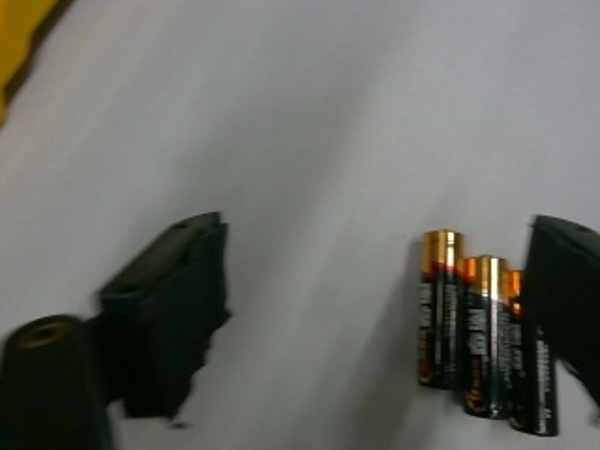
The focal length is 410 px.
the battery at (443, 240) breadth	1.1 cm.
